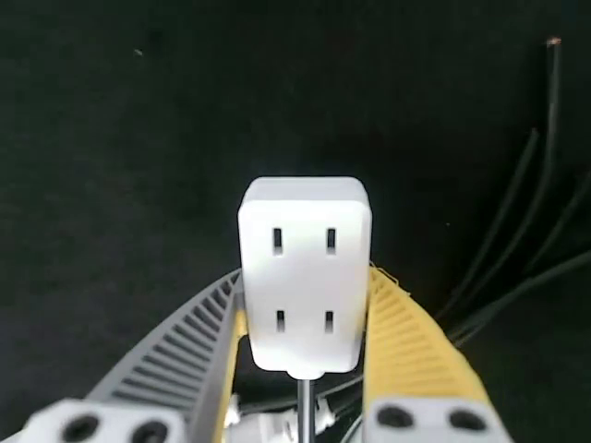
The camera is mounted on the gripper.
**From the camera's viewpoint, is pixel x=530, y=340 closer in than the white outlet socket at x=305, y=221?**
nope

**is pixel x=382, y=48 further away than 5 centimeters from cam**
yep

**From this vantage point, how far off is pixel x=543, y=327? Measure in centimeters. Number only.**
12.7

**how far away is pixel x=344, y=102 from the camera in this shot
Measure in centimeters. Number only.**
12.1

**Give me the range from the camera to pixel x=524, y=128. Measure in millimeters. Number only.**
116

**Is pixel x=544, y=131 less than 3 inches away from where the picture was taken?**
nope

